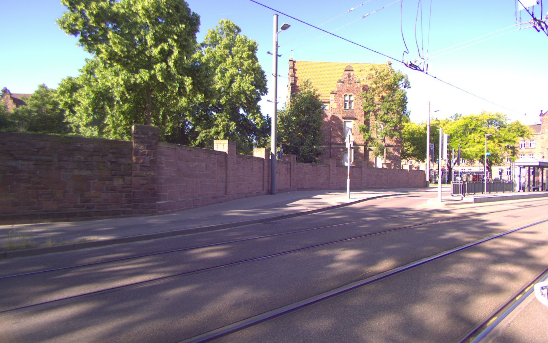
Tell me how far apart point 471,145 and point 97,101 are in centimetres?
5318

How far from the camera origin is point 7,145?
7.23 metres

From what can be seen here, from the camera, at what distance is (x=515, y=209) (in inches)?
510

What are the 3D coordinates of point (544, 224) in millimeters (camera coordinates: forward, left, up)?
(8901, -8487, -1544)

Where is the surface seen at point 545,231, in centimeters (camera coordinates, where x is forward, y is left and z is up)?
(789, -755, -155)

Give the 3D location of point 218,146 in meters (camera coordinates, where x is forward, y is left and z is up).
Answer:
(12.97, 2.67, 1.18)

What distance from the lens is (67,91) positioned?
16604mm

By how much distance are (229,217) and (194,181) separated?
3.05m

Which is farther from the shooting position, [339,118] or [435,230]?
[339,118]

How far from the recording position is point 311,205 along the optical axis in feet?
39.9

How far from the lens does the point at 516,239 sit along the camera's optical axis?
6771 millimetres

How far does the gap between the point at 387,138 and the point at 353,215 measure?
1491 inches

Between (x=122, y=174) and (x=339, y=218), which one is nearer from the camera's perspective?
(x=122, y=174)

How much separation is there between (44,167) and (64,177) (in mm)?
500

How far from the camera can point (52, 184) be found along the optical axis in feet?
25.4

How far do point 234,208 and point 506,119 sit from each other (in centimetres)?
5633

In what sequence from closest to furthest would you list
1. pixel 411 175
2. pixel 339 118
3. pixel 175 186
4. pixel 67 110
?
pixel 175 186 → pixel 67 110 → pixel 411 175 → pixel 339 118

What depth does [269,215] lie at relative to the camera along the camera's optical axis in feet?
31.4

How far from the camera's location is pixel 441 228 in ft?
26.5

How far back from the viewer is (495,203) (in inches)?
603

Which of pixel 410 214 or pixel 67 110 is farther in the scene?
pixel 67 110

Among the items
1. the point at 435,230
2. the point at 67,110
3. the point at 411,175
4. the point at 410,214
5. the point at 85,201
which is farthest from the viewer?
the point at 411,175

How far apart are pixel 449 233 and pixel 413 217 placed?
108 inches
